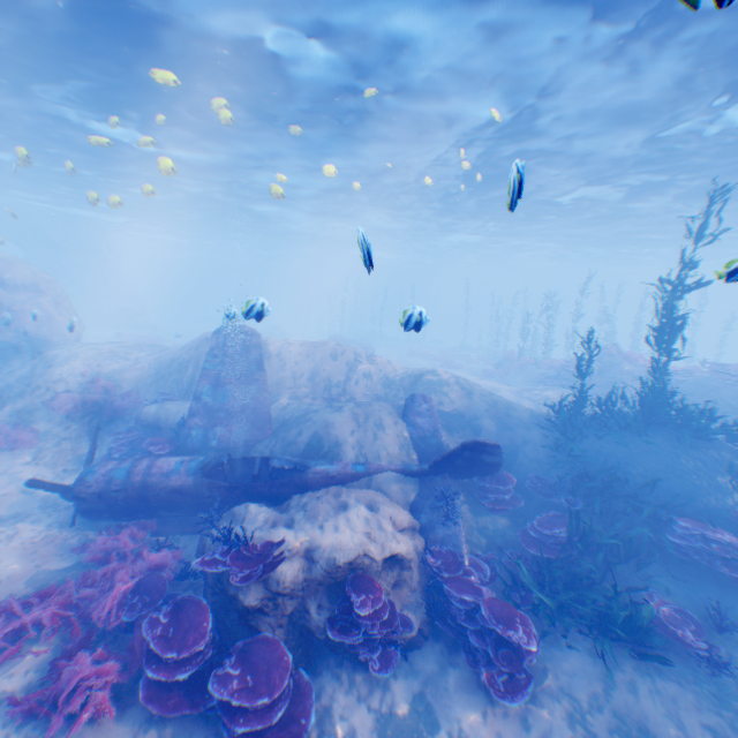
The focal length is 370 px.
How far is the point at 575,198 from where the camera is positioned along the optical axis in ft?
79.6

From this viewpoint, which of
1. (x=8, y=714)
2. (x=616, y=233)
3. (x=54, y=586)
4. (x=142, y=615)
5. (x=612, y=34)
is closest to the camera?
(x=8, y=714)

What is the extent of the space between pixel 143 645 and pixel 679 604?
1035cm

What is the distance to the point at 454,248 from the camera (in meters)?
48.2

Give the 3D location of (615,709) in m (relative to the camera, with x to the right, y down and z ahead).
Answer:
(4.14, 5.72, 6.20)

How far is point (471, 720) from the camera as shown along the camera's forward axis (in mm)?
6199

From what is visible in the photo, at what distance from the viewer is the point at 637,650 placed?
22.6 ft

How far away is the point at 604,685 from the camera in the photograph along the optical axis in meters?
6.50

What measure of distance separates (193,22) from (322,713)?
55.2ft

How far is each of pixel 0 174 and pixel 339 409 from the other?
35.5 meters

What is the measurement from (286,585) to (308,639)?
1.36 m

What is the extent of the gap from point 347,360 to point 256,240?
44.4 metres

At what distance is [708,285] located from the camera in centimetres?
7275

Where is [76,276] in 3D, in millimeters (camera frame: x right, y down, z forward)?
(-33965, -10786, 42875)

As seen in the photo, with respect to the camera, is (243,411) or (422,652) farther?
(243,411)

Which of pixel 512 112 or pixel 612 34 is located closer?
pixel 612 34

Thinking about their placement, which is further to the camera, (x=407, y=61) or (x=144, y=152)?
(x=144, y=152)

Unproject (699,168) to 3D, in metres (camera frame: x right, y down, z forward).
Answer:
(16.34, -9.89, 18.25)

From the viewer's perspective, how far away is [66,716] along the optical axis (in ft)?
17.5

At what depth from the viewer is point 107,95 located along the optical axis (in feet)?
49.1

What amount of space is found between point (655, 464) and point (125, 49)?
20.4m

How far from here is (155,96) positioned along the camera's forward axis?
48.6ft

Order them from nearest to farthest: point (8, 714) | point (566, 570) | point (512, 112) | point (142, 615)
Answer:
point (8, 714) → point (142, 615) → point (566, 570) → point (512, 112)
